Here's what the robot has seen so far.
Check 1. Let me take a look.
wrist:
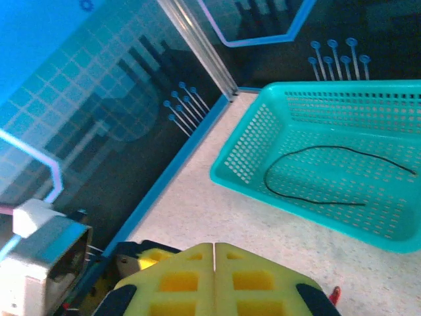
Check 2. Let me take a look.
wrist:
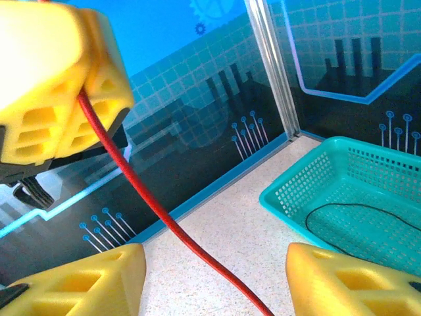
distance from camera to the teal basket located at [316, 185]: 613 mm
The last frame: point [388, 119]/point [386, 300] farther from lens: Point [388, 119]
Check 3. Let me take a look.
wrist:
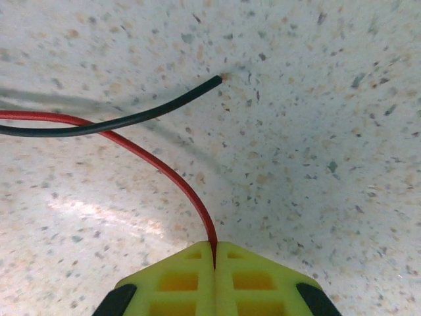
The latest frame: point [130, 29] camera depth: 92 mm
